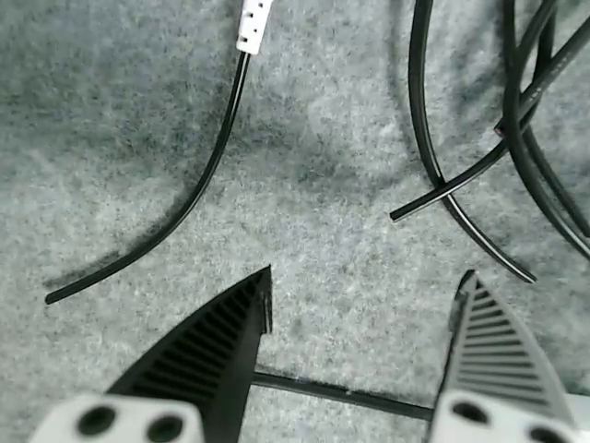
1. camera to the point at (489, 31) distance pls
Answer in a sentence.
The distance from the camera to the point at (489, 31) is 136 mm.
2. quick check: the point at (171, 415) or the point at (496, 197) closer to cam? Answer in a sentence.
In the comparison between the point at (171, 415) and the point at (496, 197), the closer to the camera is the point at (171, 415).
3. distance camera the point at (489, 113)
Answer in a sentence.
The z-distance from the camera to the point at (489, 113) is 143 mm.
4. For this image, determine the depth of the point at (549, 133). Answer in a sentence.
From the lens, the point at (549, 133) is about 145 mm away.
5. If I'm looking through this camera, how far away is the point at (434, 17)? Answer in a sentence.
Looking through the camera, the point at (434, 17) is about 135 mm away.
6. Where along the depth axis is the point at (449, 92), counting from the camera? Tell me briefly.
The point at (449, 92) sits 142 mm from the camera.
